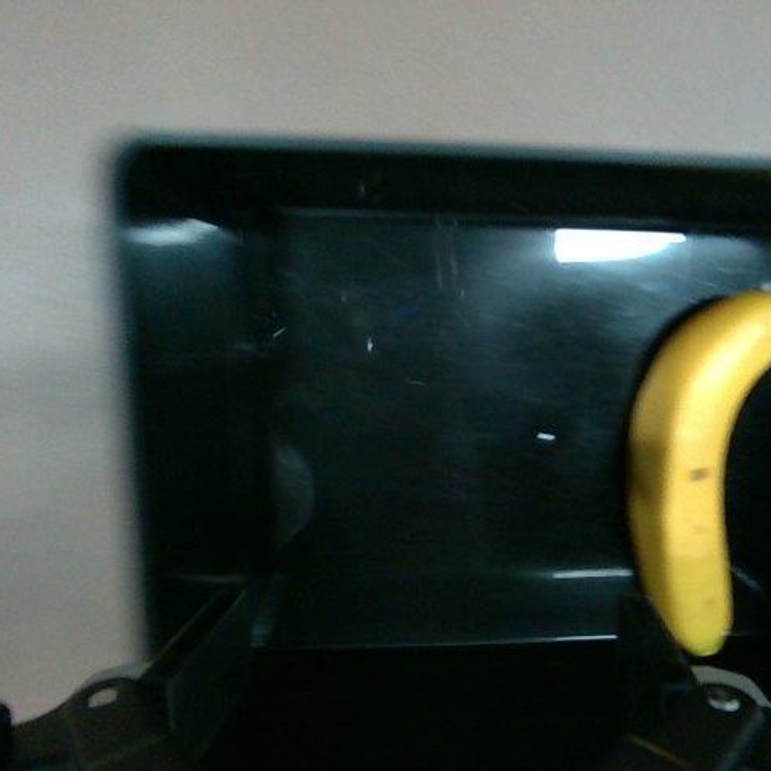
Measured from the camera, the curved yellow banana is 27.6 centimetres away.
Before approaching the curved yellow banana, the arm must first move 11.2 centimetres right and 5.8 centimetres up.
